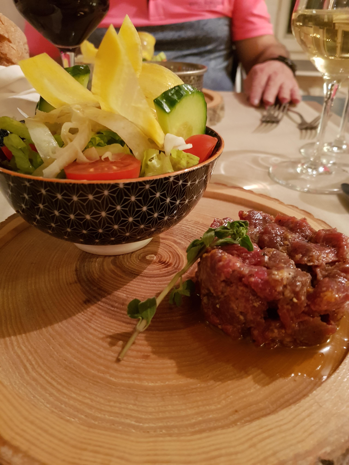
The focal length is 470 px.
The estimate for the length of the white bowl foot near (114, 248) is 5.4 cm.
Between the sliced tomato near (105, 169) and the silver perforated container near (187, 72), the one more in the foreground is the sliced tomato.
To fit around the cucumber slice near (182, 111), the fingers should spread 3.9 cm.
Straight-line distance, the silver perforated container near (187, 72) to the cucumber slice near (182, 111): 31.8 cm.
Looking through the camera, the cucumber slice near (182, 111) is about 31.2 cm away.
